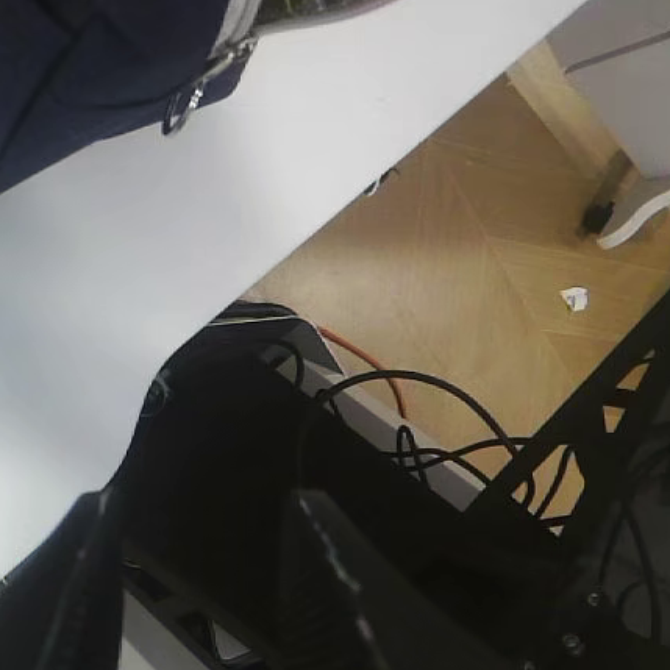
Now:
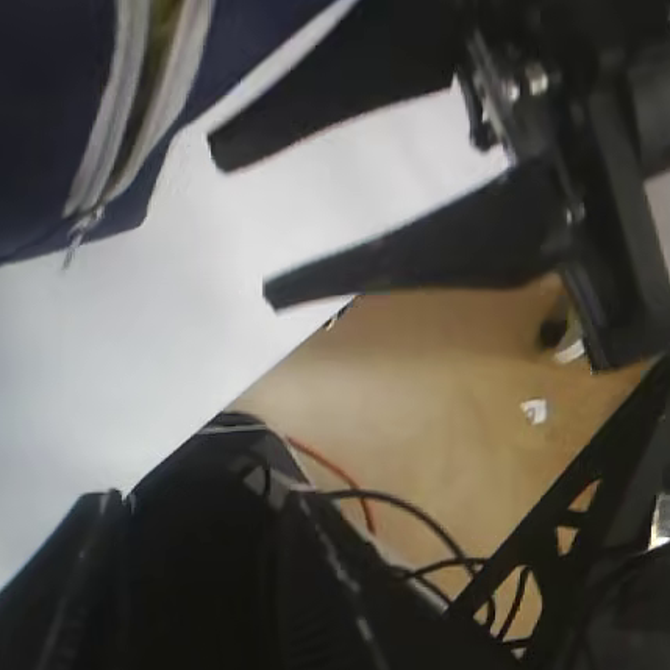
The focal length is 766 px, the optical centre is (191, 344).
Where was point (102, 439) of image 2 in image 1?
[136, 312]
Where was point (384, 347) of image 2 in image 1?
[420, 234]
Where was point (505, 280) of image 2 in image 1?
moved
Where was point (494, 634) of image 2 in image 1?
[531, 513]
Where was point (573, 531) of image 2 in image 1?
[621, 410]
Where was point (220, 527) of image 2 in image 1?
[253, 414]
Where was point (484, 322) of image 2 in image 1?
[526, 206]
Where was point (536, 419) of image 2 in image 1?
[576, 307]
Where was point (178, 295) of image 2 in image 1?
[214, 158]
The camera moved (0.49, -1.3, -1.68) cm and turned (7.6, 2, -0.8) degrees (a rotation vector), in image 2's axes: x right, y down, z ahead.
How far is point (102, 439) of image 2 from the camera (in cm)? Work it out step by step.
Match in image 1: (136, 312)
Lens distortion: small
Without the rotation = (136, 312) rotated by (-7.6, -2, 0.8) degrees = (109, 413)
Shift in y = 413 - 439 = -26 px
Pixels from centre = 413 - 344 = 69 px
Depth = (focal length × move down - pixels from centre × move ahead) / shift = (766 × (-1.3) - 69 × (-1.68)) / (-26) = (-995.8 - (-115.92)) / (-26) = -879.88 / (-26) = 33.8 cm
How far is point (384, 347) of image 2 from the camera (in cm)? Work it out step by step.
Match in image 1: (420, 234)
Lens distortion: small
Without the rotation = (420, 234) rotated by (-7.6, -2, 0.8) degrees = (390, 340)
Shift in y = 340 - 347 = -7 px, too small to triangulate
Estimated depth ≈ 135.2 cm
